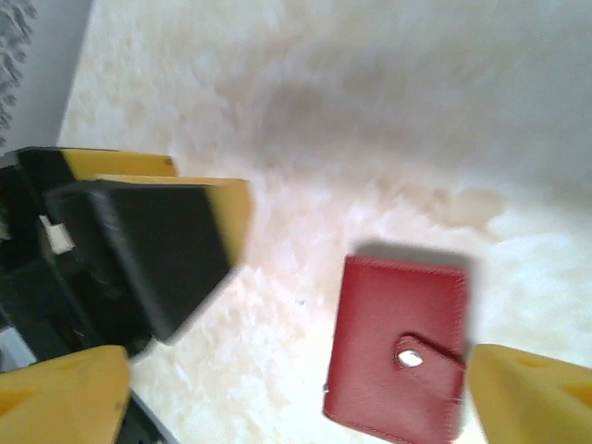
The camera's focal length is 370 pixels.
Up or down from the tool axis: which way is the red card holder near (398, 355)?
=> Down
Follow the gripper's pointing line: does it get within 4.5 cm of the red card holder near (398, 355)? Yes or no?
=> No
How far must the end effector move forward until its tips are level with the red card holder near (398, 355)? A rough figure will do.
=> About 9 cm
